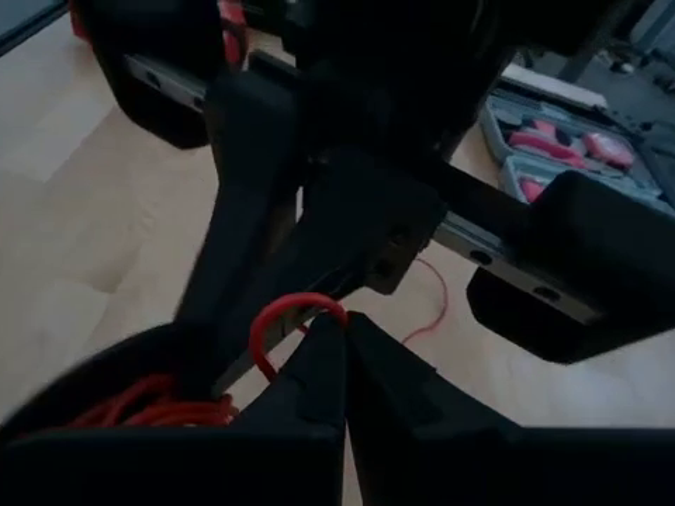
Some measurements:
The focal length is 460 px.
Work out how much farther point (113, 222) lies from the camera than point (218, 144) does.
(1) 9.3 cm
(2) 17.8 cm
Answer:
2
Is point (671, 201) more distant from the camera than 120 cm?
(1) Yes
(2) No
Answer:
2
Could you figure out which of point (609, 409) and point (262, 406) is farther away?
(1) point (262, 406)
(2) point (609, 409)
Answer:
2
how far away is point (260, 106) from the camera in this shot
(1) 12.5 cm
(2) 19.7 cm
Answer:
1
